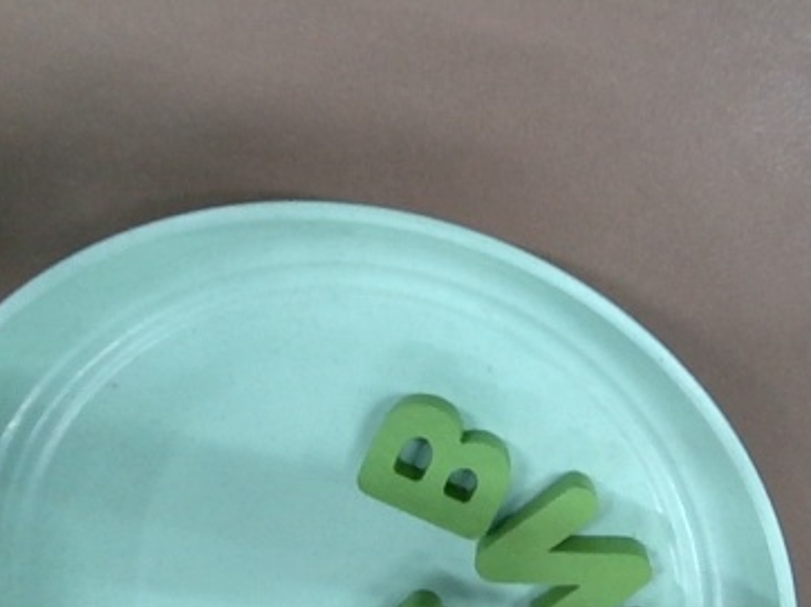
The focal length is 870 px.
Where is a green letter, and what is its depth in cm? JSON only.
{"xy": [442, 473], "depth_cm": 18.9}
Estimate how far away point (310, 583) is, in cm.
20.6
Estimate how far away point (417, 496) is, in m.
0.189
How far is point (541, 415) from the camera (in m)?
0.193
